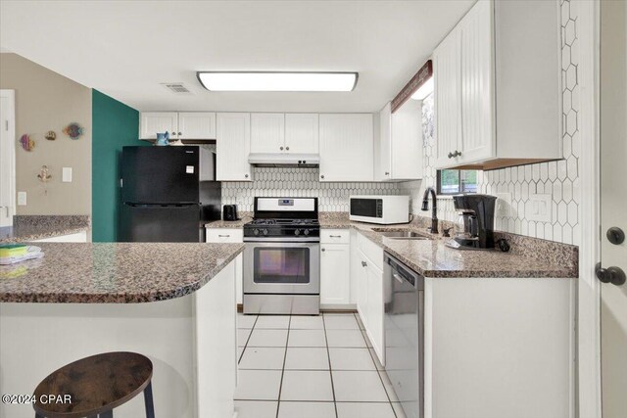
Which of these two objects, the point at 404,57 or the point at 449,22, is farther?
the point at 404,57

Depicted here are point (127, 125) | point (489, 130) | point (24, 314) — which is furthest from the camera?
point (127, 125)

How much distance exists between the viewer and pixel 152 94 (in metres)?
3.03

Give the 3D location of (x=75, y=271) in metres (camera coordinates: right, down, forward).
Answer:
(-0.83, 0.22, 1.11)

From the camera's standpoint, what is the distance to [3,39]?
1996 mm

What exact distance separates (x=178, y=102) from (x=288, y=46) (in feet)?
5.54

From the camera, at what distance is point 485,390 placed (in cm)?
135

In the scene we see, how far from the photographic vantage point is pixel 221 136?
358 cm

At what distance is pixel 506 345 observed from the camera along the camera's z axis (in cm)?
135

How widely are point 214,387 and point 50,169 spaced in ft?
9.21

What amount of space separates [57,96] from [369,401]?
3628 mm

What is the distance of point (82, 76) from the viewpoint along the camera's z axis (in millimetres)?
2607

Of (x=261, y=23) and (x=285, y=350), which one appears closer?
(x=261, y=23)

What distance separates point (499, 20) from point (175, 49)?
1928 mm

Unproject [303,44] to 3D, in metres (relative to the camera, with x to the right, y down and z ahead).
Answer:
(-0.07, -1.08, 2.08)

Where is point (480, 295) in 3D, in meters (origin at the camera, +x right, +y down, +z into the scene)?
(0.72, 0.37, 1.36)

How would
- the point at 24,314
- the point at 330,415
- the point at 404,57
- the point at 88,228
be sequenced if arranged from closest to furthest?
the point at 24,314
the point at 330,415
the point at 404,57
the point at 88,228

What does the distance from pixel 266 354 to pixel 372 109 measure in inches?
105

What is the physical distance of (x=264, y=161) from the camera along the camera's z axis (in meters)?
3.50

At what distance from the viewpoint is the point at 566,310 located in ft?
4.45

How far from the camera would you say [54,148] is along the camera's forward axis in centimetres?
293

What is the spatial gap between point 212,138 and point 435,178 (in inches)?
95.5

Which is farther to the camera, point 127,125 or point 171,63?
point 127,125
